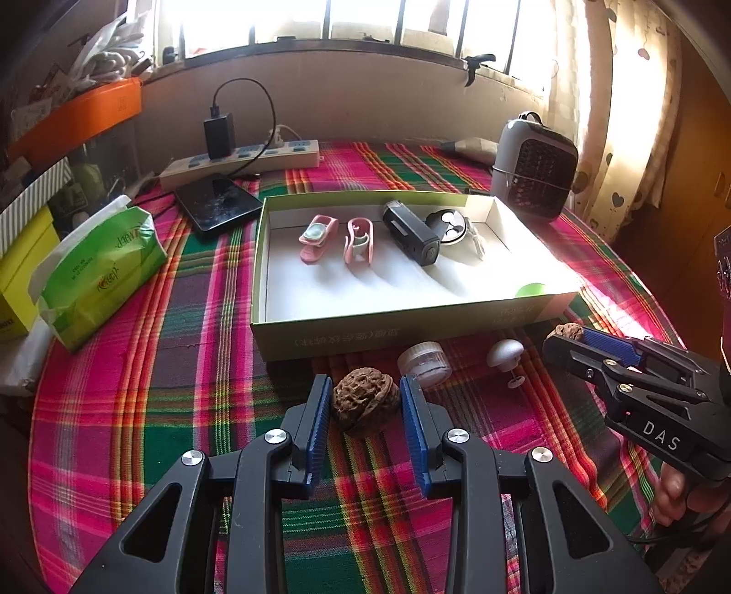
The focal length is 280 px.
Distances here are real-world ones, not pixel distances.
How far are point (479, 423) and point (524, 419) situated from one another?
0.113ft

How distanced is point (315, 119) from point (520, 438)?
0.580 meters

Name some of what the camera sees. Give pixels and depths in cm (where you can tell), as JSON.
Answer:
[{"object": "white mushroom-shaped knob", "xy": [504, 354], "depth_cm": 15.5}, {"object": "round black-and-white gadget", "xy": [450, 226], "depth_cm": 24.6}, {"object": "small clear plastic jar", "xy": [423, 364]}, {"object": "shallow green-and-white cardboard box", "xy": [365, 333], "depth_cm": 15.8}]

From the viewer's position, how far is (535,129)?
233 millimetres

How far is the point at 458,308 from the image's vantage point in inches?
6.23

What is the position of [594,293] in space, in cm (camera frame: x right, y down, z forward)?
(25.9, -1.9, 24.0)

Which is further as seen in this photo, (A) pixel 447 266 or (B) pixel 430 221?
(B) pixel 430 221

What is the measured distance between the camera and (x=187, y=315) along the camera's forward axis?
0.587 feet

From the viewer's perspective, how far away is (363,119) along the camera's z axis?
1.551ft

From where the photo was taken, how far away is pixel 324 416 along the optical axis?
9.5cm

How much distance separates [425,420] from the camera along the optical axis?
8.7cm

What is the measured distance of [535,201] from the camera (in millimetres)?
294

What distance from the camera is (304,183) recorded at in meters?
0.317

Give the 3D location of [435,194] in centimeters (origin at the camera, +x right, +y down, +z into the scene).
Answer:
(7.0, -11.6, 25.8)

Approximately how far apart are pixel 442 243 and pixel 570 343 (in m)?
0.147

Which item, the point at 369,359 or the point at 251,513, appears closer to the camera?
the point at 251,513

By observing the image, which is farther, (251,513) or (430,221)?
(430,221)

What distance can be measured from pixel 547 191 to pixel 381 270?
0.258 metres
